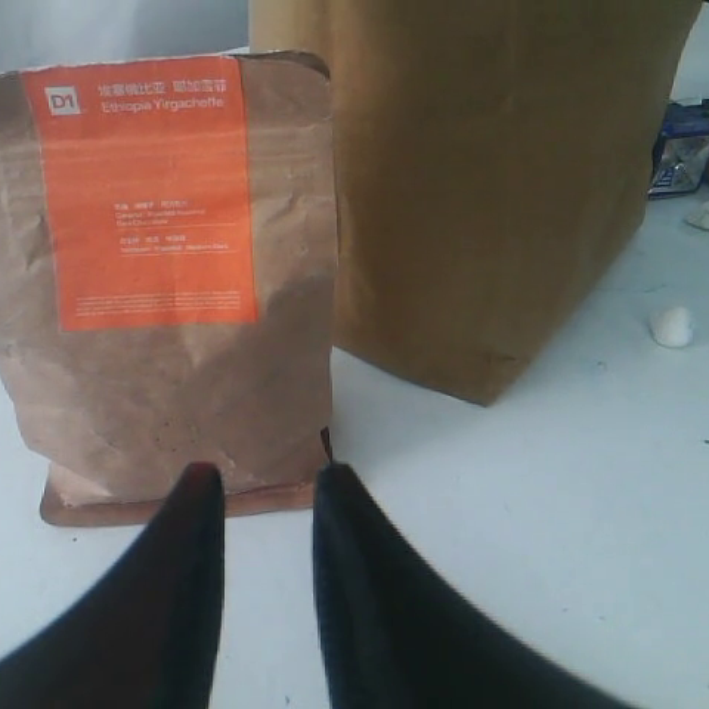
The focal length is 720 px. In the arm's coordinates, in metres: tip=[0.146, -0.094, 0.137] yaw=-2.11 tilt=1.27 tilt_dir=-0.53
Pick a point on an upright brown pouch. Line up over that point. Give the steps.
Upright brown pouch: pixel (151, 282)
Going straight down, the gripper lands: below the image
Error right in the image ≈ -0.038 m
Error up in the image ≈ 0.123 m
Image right, in the arm's axes = (cos(yaw), sin(yaw)) = (cos(-2.11), sin(-2.11)) = (-0.513, -0.858)
Image up, in the arm's axes = (-sin(yaw), cos(yaw)) = (0.858, -0.513)
Move = error right × image right + error up × image up = -0.038 × (-0.513, -0.858) + 0.123 × (0.858, -0.513) = (0.125, -0.030) m
Target = tip + move = (0.146, -0.094) + (0.125, -0.030) = (0.271, -0.124) m
Length of the move = √(0.125² + (-0.030)²) = 0.129 m
Lined up before the move (within 0.02 m)? 0.129 ≥ 0.02, so no
